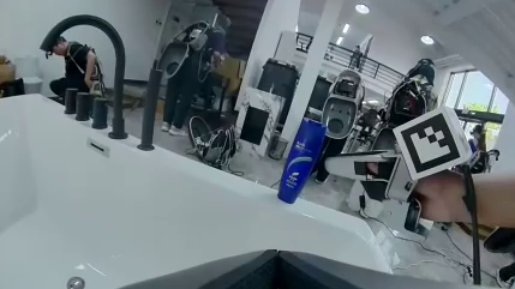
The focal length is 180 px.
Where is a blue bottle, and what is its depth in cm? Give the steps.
Pixel: (309, 140)
Edges: (287, 201), (316, 121)
Size in the image = sqrt((316 - 287)^2 + (201 - 121)^2) = 85 px
Physical size ≈ 18.1 cm
Distance = focal length * physical size / size in the image = 180 * 18.1 / 85 = 38.3 cm
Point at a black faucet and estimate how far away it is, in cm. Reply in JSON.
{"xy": [117, 134], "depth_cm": 38.7}
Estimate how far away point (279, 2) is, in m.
2.44
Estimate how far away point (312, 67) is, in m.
2.29
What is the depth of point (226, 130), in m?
1.63
